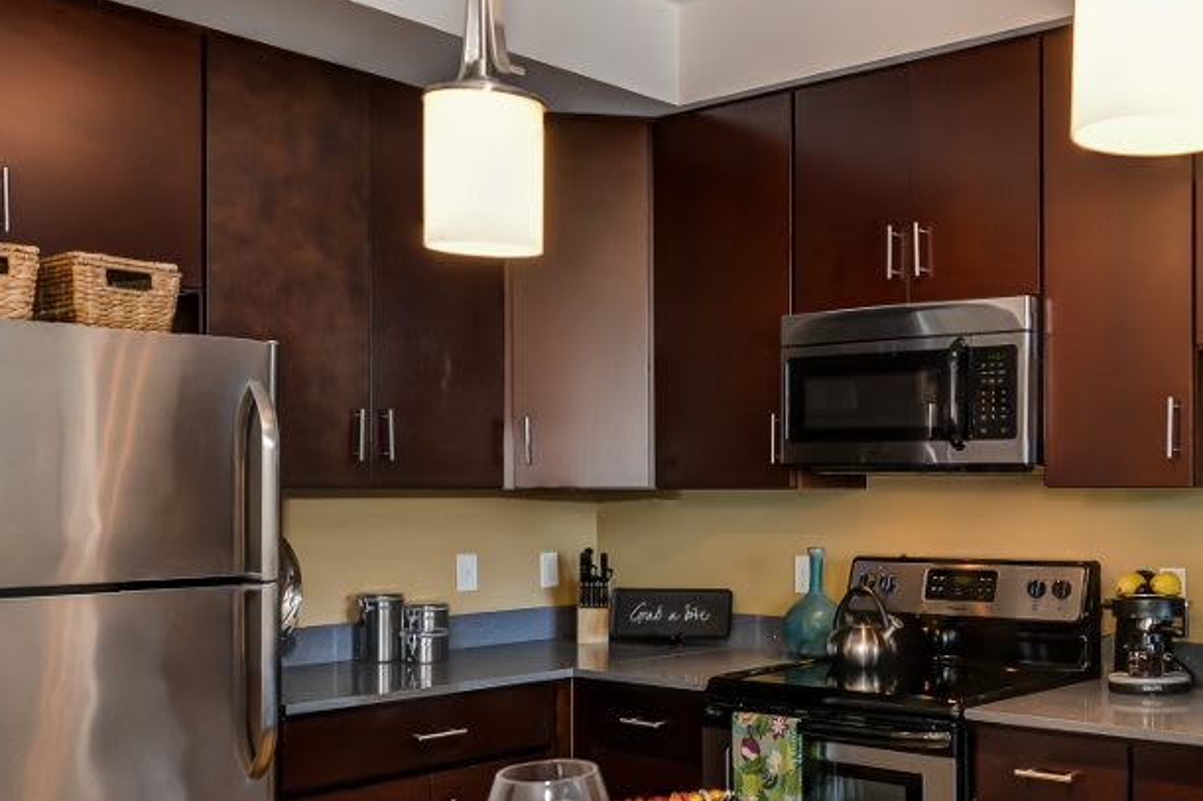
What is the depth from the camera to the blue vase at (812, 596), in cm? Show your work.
Opposite edges: (819, 546), (798, 657)
True size across the line of sight: about 30.4 cm
Apparent size = sqrt((819 - 798)^2 + (657 - 546)^2) = 113 px
Focal length: about 1440 px
Depth = focal length * true size / apparent size = 1440 * 30.4 / 113 = 387.4 cm
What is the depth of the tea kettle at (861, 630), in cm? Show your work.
Opposite edges: (866, 582), (866, 668)
True size across the line of sight: about 20.8 cm
Apparent size = 668 - 582 = 86 px
Depth = focal length * true size / apparent size = 1440 * 20.8 / 86 = 348.3 cm
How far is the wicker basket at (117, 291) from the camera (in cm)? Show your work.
Opposite edges: (37, 283), (179, 299)
True size across the line of sight: about 27.0 cm
Apparent size = sqrt((179 - 37)^2 + (299 - 283)^2) = 143 px
Depth = focal length * true size / apparent size = 1440 * 27.0 / 143 = 271.9 cm
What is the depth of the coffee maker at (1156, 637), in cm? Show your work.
Opposite edges: (1150, 592), (1150, 695)
True size across the line of sight: about 23.2 cm
Apparent size = 695 - 592 = 103 px
Depth = focal length * true size / apparent size = 1440 * 23.2 / 103 = 324.3 cm
